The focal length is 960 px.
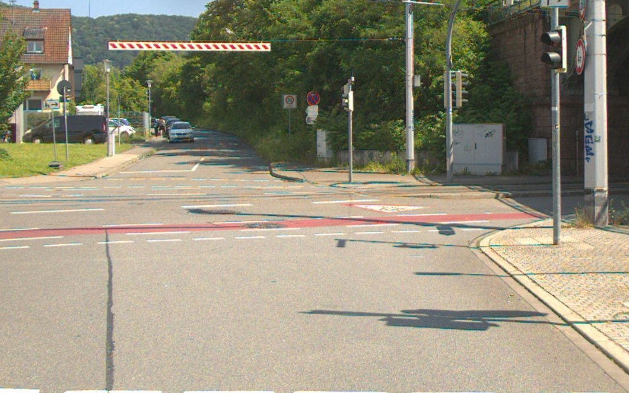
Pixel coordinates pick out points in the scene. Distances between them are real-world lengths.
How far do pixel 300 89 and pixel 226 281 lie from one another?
32.3 metres

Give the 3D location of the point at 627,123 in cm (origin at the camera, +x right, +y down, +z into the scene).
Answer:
(1147, -252, 3444)

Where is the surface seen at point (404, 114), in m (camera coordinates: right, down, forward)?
(3.57, -3.08, 37.48)

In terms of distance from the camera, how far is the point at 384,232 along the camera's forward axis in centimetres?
1593

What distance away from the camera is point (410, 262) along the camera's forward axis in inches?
485

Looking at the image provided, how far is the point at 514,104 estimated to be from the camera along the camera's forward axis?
120ft

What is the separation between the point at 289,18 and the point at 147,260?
95.5 feet

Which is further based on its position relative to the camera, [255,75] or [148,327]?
[255,75]

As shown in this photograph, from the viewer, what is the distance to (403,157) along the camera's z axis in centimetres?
3584

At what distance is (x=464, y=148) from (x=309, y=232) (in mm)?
19403

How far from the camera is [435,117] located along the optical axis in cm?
3667

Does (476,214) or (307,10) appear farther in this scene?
(307,10)

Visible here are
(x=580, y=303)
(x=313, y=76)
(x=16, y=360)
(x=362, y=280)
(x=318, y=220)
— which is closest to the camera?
(x=16, y=360)

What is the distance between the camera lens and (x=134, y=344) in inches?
287

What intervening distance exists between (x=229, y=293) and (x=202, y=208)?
9.94m

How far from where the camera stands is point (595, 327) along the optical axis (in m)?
7.81

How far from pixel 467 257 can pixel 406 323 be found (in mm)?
4918

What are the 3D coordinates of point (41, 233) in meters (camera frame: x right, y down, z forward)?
(-4.15, 0.54, 14.93)

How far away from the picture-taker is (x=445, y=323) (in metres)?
8.12

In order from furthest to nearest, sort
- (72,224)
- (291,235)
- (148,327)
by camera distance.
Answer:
(72,224) → (291,235) → (148,327)

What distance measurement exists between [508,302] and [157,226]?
8.39 metres

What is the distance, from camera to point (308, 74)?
40.6 m

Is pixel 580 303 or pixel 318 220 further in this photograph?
pixel 318 220
